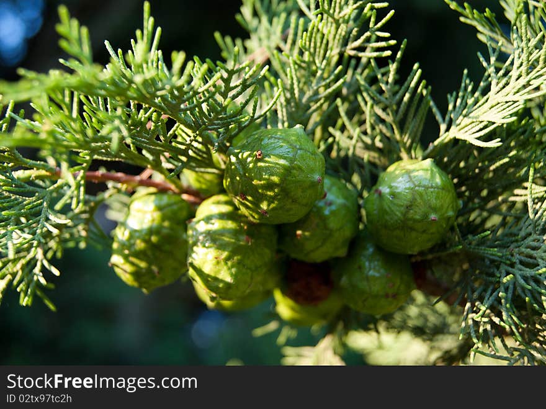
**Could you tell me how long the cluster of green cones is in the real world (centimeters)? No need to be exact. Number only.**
9

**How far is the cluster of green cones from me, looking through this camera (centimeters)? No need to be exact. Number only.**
21

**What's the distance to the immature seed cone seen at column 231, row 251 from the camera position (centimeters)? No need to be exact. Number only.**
20

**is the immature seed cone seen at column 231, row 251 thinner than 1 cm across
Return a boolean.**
false

